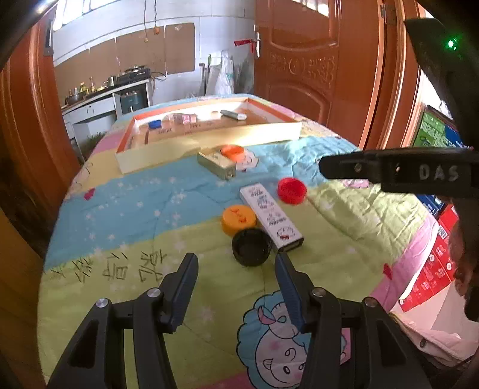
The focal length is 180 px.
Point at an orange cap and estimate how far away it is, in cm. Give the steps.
Pixel: (236, 217)
Endpoints: (221, 225), (253, 211)
Size in the image = √((253 − 221)² + (225 − 211)²) = 35 px
Physical size ≈ 3.0 cm
Distance from the camera = focal length × physical size ÷ size in the image = 180 × 3.0 ÷ 35 = 15.4 cm
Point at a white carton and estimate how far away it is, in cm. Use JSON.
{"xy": [283, 232], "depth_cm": 14.3}
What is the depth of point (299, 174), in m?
0.221
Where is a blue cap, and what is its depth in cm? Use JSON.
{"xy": [153, 124], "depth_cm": 34.3}
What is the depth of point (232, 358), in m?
0.086
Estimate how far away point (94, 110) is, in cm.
109.0
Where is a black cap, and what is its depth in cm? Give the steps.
Pixel: (251, 243)
Endpoints: (232, 247), (271, 247)
Size in the image = 271 − 232 = 39 px
Physical size ≈ 3.0 cm
Distance from the camera = focal length × physical size ÷ size in the image = 180 × 3.0 ÷ 39 = 13.8 cm
